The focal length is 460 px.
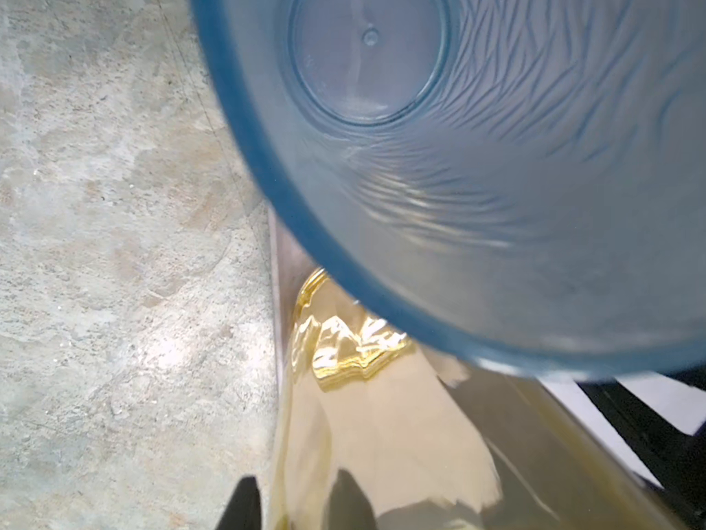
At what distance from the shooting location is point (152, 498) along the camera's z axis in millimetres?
226

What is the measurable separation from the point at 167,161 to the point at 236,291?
58mm

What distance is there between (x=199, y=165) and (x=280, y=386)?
0.100 m

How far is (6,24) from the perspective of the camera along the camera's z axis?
5.83 inches

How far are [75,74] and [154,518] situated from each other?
0.654 feet

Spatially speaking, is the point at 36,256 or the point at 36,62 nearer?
the point at 36,62

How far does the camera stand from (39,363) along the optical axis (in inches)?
7.62

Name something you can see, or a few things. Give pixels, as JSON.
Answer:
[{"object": "amber tumbler", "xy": [397, 454]}]

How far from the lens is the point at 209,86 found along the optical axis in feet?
0.548

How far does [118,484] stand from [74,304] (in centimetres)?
9.1

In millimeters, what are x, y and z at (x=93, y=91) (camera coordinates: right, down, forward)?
(-98, -61, 161)

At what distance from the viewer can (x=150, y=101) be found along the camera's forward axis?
16.5 cm

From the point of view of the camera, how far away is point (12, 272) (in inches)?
7.02

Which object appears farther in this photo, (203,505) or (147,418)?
(203,505)

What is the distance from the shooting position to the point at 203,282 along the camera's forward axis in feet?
0.633

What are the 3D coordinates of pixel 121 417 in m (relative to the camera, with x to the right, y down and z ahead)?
(-0.108, 0.066, 0.209)

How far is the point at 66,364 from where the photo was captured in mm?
196

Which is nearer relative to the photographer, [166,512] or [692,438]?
[692,438]
